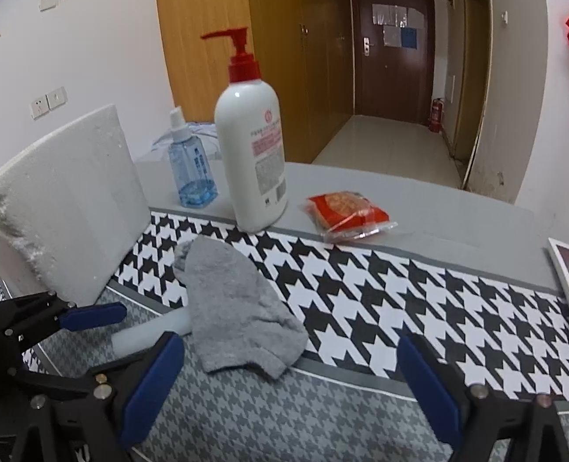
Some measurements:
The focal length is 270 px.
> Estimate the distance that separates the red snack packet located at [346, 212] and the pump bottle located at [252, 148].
Around 10.4 cm.
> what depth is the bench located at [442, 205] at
The camera is 29.0 cm from the bench located at [442, 205].
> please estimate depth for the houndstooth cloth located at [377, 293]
20.2 cm from the camera.
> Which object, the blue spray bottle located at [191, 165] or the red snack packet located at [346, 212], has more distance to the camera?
It's the blue spray bottle.
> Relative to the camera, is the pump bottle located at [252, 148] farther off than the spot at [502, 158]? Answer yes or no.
No.
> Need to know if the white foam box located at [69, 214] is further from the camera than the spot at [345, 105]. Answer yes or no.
No.
